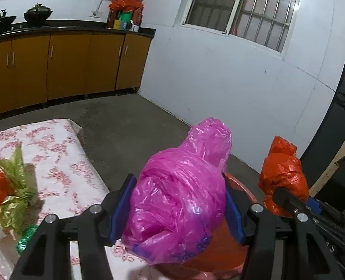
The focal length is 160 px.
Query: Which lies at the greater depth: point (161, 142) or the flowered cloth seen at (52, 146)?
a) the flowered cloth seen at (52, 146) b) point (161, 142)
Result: b) point (161, 142)
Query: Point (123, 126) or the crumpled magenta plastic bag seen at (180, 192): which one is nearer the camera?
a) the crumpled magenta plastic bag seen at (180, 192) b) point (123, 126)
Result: a) the crumpled magenta plastic bag seen at (180, 192)
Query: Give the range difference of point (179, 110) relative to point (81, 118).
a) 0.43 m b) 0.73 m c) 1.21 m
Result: a) 0.43 m
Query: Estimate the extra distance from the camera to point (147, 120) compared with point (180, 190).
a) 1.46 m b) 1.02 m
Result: a) 1.46 m
